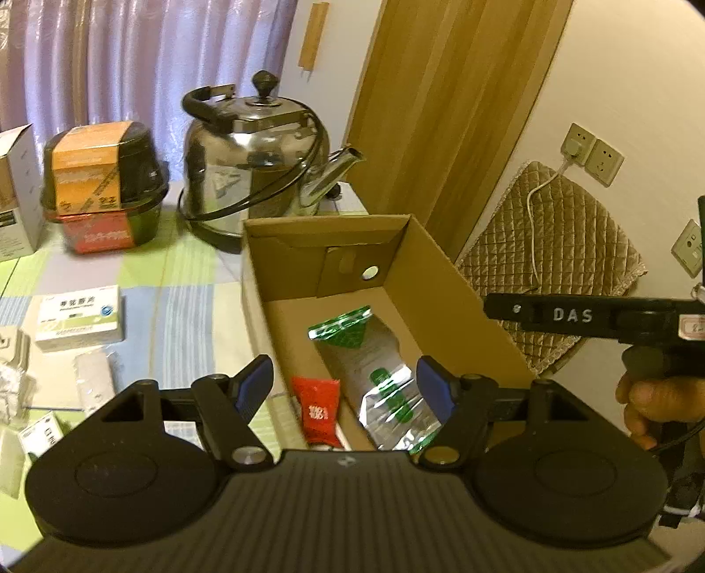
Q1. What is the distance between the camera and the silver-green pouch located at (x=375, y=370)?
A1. It's roughly 320mm from the lens.

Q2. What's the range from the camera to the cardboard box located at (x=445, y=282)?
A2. The camera is 365mm from the cardboard box located at (x=445, y=282).

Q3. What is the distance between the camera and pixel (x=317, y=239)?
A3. I'd estimate 370mm.

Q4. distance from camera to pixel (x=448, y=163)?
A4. Maybe 763mm.

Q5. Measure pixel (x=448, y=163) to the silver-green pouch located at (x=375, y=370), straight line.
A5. Straight line: 629mm.

